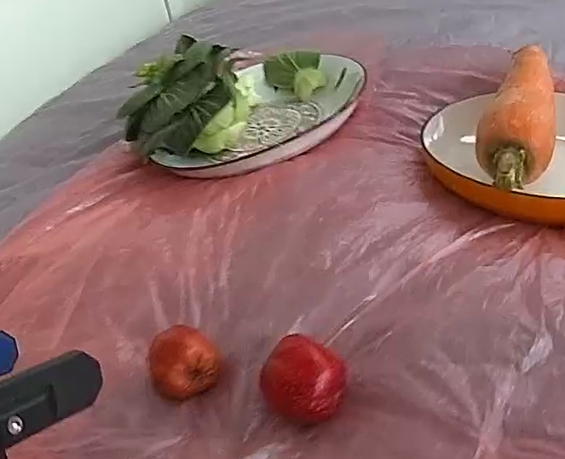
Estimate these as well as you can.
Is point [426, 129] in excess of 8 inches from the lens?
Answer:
Yes.
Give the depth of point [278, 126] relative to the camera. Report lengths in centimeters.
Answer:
~45.0 centimeters.
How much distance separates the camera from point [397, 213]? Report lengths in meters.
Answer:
~0.298 meters.
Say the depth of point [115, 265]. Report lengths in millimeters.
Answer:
~304 millimeters.
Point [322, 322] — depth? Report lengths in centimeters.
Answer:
~23.8 centimeters.
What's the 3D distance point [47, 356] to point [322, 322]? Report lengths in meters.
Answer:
~0.150 meters.
